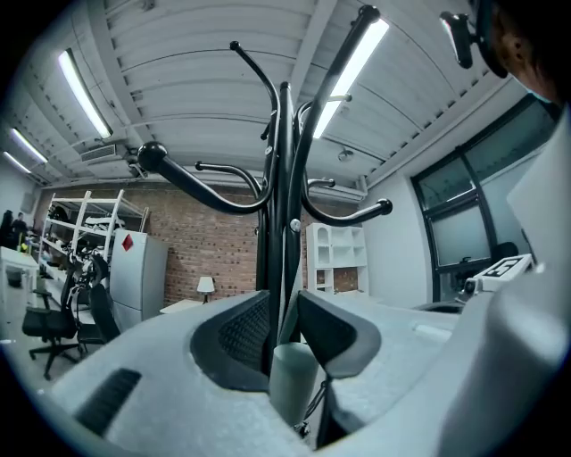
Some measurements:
Q: At what distance from the camera does the surface at (335, 253) appear? [metres]
A: 2.04 m
Q: Along the viewing direction, how far away is the surface at (192, 252)? [metres]
A: 1.70 m
Q: Compare the surface at (314, 229) with the surface at (293, 199): which one is closer to the camera?
A: the surface at (293, 199)
Q: please estimate depth for the surface at (180, 131)
[metres]
A: 1.34 m
Q: Report the point-to-point distance between the surface at (192, 252) and the surface at (313, 118). [metres]
A: 2.15 m
